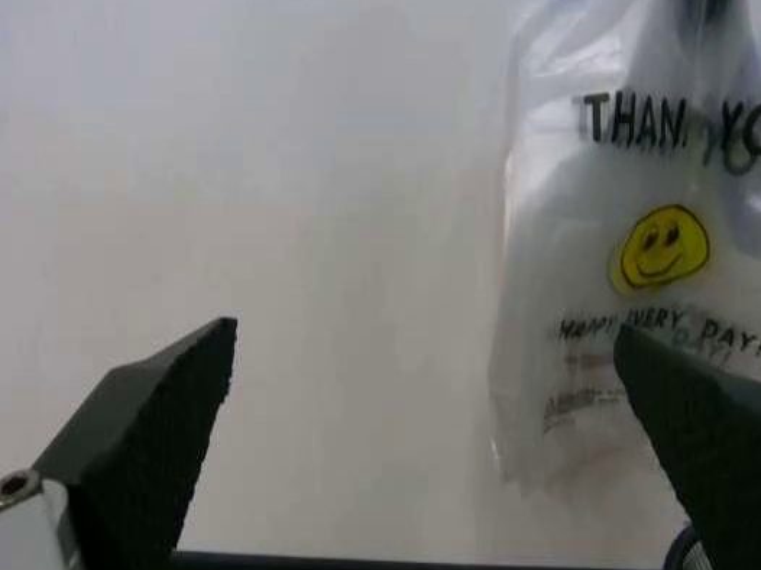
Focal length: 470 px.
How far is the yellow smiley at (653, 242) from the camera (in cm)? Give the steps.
Actual span ≈ 6.2 cm
Edge pixels: (644, 217), (668, 283)
Span in pixels = √((668 − 644)² + (283 − 217)²) = 70 px
Distance from the camera = focal length × actual span / span in pixels = 470 × 6.2 / 70 = 41.6 cm
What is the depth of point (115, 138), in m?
0.441
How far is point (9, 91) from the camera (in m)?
0.430
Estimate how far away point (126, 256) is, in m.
0.472
